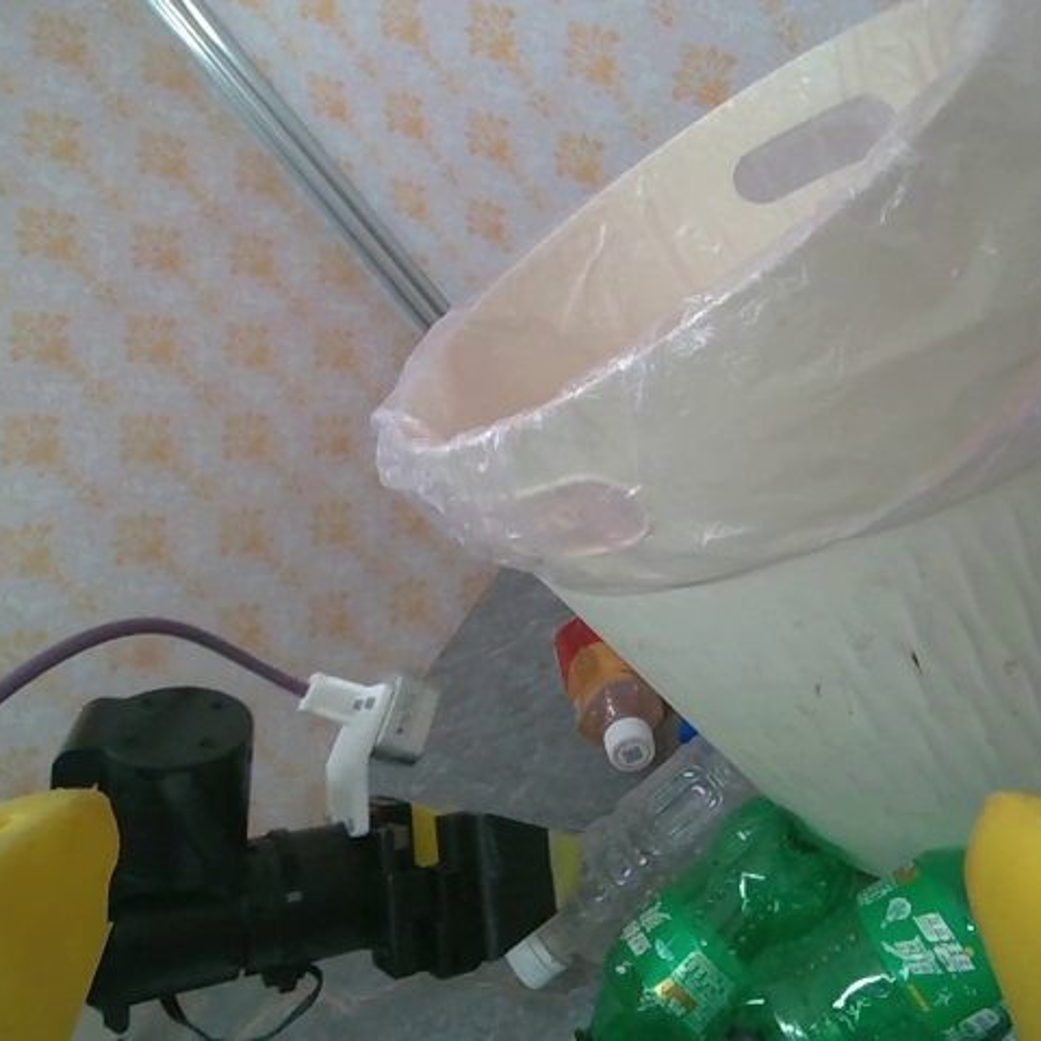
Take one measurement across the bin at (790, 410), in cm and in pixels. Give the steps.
Real span ≈ 34.7 cm
Edge pixels: (722, 108), (829, 835)
Span in the image = √((829 − 722)² + (835 − 108)²) = 735 px
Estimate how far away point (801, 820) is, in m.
0.391
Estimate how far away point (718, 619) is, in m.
0.284
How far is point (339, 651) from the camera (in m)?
0.876
